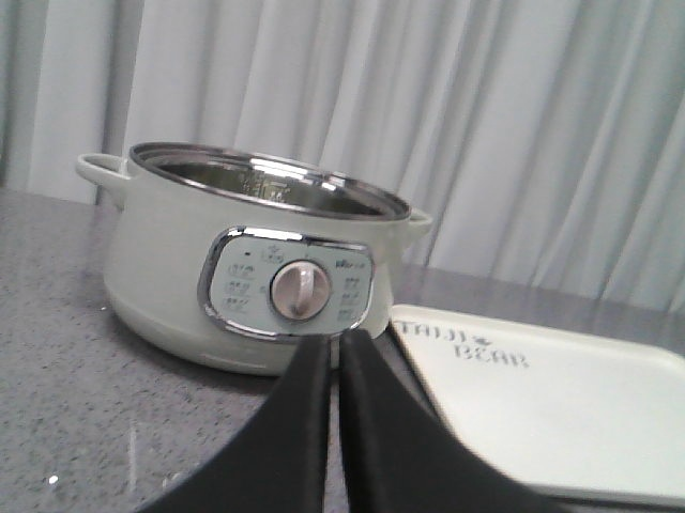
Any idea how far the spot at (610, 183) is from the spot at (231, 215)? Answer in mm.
726 mm
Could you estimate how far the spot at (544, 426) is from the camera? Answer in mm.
419 mm
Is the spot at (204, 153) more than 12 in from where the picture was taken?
Yes
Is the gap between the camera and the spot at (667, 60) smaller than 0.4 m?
No
